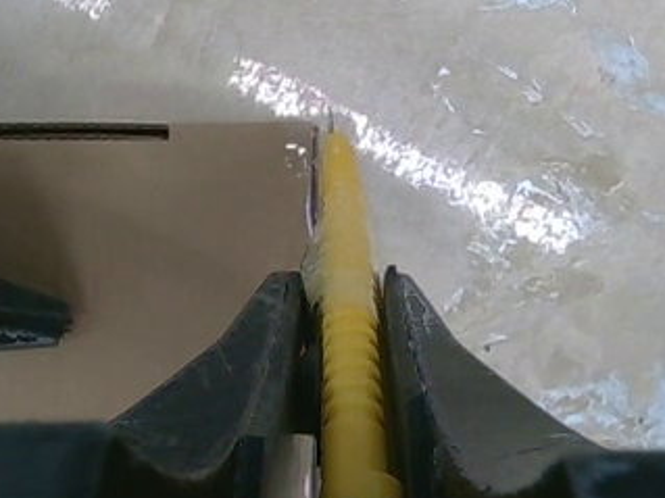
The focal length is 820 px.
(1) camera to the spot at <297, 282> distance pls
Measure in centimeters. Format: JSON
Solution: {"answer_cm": 13.8}
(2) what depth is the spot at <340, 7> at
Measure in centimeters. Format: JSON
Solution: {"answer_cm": 25.7}
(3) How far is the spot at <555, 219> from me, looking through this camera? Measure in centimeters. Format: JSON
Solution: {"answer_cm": 26.7}
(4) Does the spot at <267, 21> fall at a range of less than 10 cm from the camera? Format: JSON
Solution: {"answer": false}
